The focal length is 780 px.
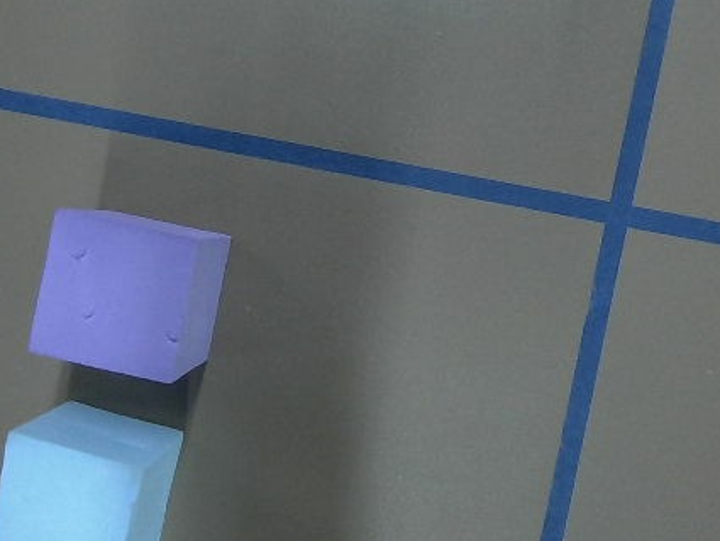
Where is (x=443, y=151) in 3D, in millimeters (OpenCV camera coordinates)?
(39, -55, 362)

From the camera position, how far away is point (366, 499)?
374 millimetres

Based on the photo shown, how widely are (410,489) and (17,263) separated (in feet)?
0.714

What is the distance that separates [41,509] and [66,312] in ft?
0.264

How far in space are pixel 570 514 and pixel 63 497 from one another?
22.4 centimetres

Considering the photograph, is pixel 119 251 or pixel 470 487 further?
pixel 470 487

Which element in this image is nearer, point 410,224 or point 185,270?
point 185,270

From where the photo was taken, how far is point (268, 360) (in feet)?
1.223

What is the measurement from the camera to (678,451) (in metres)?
0.364

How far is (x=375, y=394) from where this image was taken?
0.371 m

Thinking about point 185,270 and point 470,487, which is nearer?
point 185,270

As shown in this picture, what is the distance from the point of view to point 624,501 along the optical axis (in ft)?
1.204

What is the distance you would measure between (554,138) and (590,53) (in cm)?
4.2

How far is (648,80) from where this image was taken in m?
0.354

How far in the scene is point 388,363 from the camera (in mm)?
369

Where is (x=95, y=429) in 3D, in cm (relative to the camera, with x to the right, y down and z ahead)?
(-11.7, 7.1, 34.8)

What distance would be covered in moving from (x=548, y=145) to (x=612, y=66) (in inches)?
1.79

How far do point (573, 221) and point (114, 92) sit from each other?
22.5 cm

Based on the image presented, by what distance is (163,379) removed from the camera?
0.315 meters

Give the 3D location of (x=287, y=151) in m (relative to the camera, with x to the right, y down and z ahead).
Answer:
(-0.034, -0.056, 0.366)

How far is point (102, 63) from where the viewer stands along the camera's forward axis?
36.8 centimetres
